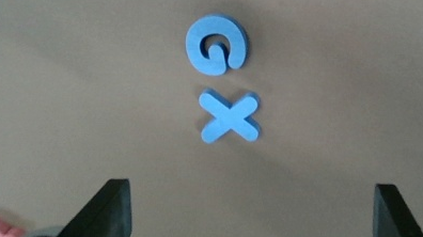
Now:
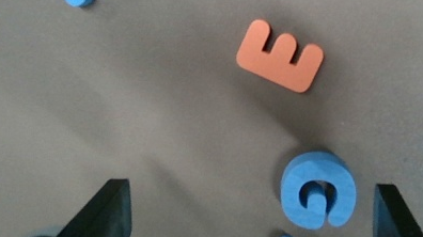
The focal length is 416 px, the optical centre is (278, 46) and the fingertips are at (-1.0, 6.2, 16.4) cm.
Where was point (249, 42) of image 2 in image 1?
out of view
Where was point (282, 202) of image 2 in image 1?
[189, 57]
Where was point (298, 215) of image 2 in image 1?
[205, 65]
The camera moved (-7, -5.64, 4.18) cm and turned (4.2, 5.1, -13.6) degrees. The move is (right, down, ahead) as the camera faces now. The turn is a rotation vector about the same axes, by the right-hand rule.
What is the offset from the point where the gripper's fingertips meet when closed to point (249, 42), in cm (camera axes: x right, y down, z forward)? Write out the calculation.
Match in image 1: out of view, so can't triangulate
Estimated depth ≈ 16.3 cm
Right of the camera = (x − centre x) × depth / focal length = (249 − 278) × 16.3 / 416 = -1.1 cm
Down from the camera = (y − centre y) × depth / focal length = (42 − 46) × 16.3 / 416 = -0.2 cm
From the fingertips = (right, down, depth) − fingertips = (-1.1, -0.2, 16.3) − (-1.0, 6.2, 16.4) = (-0.1, -6.4, -0.1) cm
Between the fingers? no
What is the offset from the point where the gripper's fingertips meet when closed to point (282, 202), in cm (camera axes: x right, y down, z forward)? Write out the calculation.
Match in image 1: (189, 57)
Lens distortion: small
Without the rotation = (189, 57) rotated by (-4.2, -5.1, 13.6) degrees = (146, 62)
Shift in y = 62 − 202 = -140 px
Pixels from centre = 62 − 46 = 16 px
Depth = (focal length × move down − pixels from centre × move ahead) / shift = (416 × (-5.64) − 16 × 4.18) / (-140) = (-2346.24 − 66.88) / (-140) = -2413.12 / (-140) = 17.2 cm
Right of the camera = (x − centre x) × depth / focal length = (282 − 278) × 17.2 / 416 = 0.2 cm
Down from the camera = (y − centre y) × depth / focal length = (202 − 46) × 17.2 / 416 = 6.4 cm
From the fingertips = (right, down, depth) − fingertips = (0.2, 6.4, 17.2) − (-1.0, 6.2, 16.4) = (1.2, 0.2, 0.8) cm
Between the fingers? maybe
